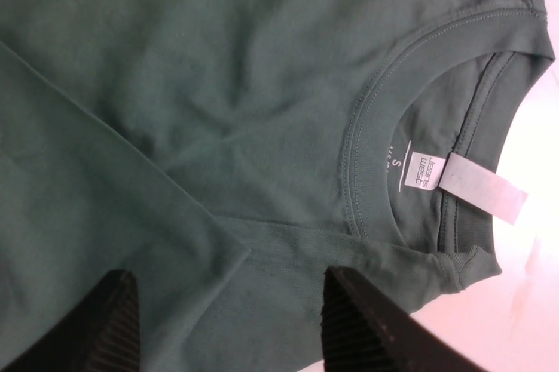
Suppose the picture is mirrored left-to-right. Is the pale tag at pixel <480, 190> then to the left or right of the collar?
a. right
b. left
b. left
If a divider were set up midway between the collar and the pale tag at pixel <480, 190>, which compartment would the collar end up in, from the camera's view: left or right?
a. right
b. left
b. left
